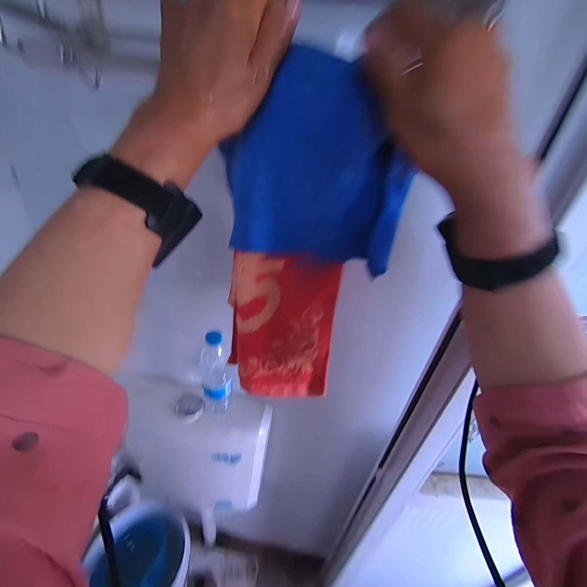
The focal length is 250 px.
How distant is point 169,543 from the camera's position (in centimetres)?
80.7

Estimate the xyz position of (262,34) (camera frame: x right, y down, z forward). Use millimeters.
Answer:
(-21, -177, 173)

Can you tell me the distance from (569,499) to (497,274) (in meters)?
0.145

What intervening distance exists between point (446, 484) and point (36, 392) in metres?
0.666

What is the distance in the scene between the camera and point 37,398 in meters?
0.118

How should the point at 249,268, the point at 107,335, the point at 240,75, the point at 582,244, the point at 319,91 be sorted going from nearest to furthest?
the point at 107,335
the point at 240,75
the point at 319,91
the point at 249,268
the point at 582,244

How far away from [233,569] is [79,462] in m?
1.307

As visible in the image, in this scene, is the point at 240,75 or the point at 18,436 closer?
the point at 18,436

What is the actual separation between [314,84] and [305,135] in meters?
0.036

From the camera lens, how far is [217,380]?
21.54 inches

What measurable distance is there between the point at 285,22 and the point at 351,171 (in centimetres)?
11.3

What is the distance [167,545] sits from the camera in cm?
80.3

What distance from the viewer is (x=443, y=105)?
15.2 cm

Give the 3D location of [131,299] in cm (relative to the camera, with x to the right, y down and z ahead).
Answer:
(-10.5, 0.4, 16.4)

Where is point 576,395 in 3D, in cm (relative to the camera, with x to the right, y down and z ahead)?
(18.9, 6.8, 16.9)

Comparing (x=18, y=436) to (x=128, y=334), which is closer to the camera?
(x=18, y=436)

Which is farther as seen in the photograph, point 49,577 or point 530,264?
point 530,264

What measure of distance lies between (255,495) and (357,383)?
426 mm

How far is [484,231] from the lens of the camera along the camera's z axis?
6.61 inches

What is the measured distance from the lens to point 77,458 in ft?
0.423

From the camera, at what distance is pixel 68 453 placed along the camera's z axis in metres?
0.126

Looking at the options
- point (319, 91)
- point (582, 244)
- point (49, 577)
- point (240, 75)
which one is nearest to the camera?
point (49, 577)

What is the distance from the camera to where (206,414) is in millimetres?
582
